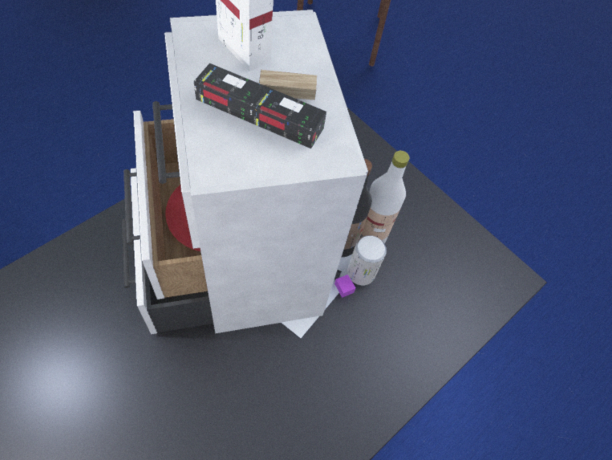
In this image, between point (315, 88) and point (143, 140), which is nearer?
point (315, 88)

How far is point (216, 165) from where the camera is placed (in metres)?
0.685

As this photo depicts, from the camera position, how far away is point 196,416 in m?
1.006

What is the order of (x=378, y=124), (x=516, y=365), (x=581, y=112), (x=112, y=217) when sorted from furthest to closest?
(x=581, y=112) > (x=378, y=124) > (x=516, y=365) > (x=112, y=217)

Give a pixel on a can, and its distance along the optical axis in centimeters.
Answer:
(366, 259), 108.0 centimeters

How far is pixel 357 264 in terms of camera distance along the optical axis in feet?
3.648

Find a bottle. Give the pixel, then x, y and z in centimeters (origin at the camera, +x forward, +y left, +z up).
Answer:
(387, 198), at (106.4, -16.6, 6.4)

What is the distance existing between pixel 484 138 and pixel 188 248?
5.860 ft

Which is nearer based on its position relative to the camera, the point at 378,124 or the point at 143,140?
the point at 143,140

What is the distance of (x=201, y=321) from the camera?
3.510 ft

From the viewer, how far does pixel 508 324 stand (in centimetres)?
190.2

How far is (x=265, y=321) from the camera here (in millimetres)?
1095

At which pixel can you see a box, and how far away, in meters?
[260,105], 0.698 meters

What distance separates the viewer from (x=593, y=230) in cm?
215.8

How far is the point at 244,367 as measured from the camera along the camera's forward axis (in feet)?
3.488

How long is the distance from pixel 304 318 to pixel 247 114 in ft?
1.794

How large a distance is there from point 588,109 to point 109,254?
2.365 m

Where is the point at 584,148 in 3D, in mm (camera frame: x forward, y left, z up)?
(2394, -1287, 378)

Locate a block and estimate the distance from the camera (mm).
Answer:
(290, 83), 745 mm

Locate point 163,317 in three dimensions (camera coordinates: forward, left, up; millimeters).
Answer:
(1012, 280, -171)

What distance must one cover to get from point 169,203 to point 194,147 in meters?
0.349
